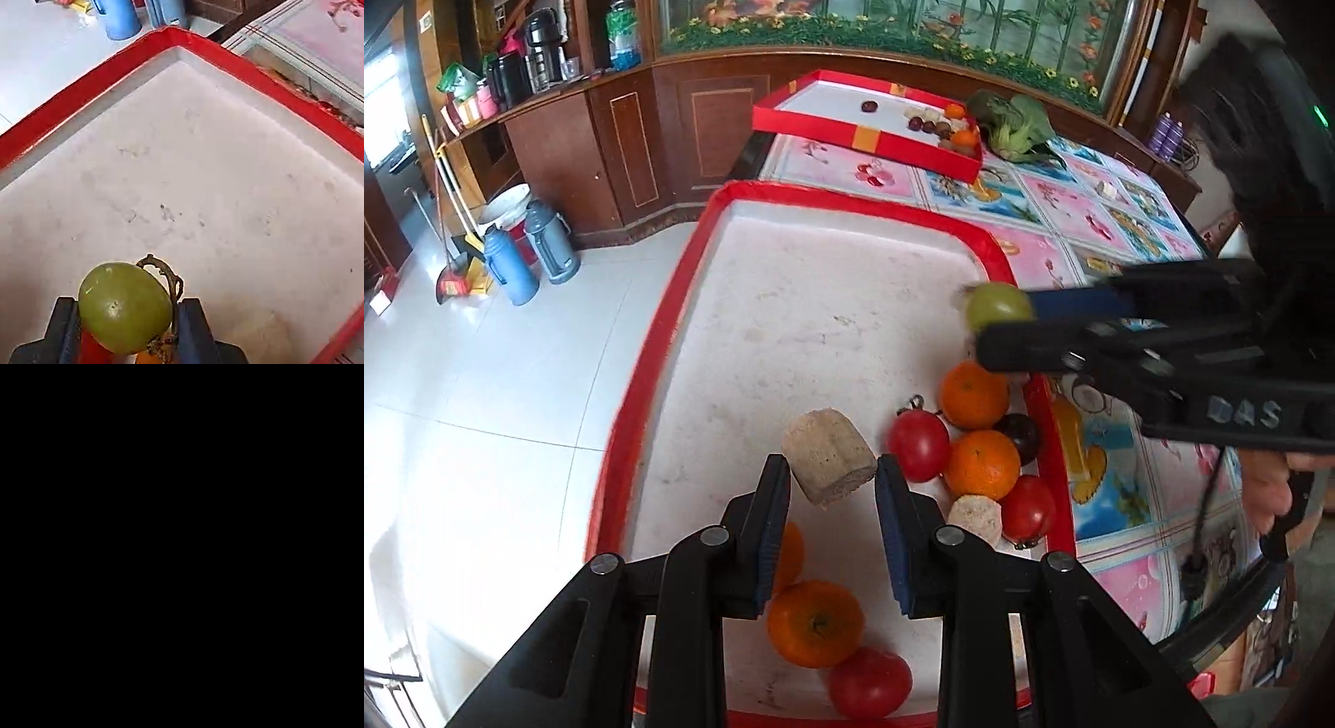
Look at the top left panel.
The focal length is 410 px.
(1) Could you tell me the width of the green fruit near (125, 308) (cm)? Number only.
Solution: 2.7
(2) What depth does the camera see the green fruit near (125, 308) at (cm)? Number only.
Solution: 10.6
